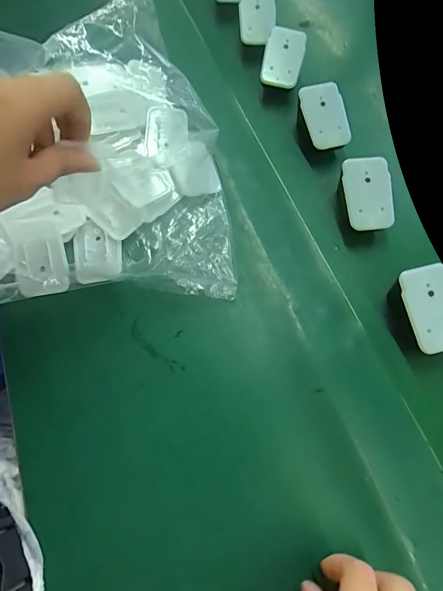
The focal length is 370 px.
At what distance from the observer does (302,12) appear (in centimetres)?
44.8

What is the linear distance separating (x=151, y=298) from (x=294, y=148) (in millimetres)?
232

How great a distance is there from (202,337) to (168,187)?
152 mm

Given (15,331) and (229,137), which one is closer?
(15,331)

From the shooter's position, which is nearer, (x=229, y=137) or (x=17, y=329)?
(x=17, y=329)

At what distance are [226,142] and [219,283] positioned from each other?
0.161m

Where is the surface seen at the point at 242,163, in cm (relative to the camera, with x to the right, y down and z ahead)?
(2.1, -13.5, 38.0)

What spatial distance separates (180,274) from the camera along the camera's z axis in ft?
1.036

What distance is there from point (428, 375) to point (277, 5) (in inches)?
16.75

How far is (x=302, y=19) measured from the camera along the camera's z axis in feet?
1.494

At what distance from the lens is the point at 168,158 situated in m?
0.368

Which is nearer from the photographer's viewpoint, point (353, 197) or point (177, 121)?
point (353, 197)

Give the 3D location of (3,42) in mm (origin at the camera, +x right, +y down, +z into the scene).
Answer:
(-209, -243, 357)

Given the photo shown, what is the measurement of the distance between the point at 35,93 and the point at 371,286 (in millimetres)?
294

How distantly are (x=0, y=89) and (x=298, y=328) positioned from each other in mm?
257

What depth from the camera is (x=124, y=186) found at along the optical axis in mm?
359

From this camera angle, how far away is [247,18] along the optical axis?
16.50 inches

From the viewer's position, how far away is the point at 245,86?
0.439 meters

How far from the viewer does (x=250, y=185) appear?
0.374 metres

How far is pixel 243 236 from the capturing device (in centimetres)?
34.7

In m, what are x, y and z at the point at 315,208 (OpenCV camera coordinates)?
(0.097, -0.089, 0.383)
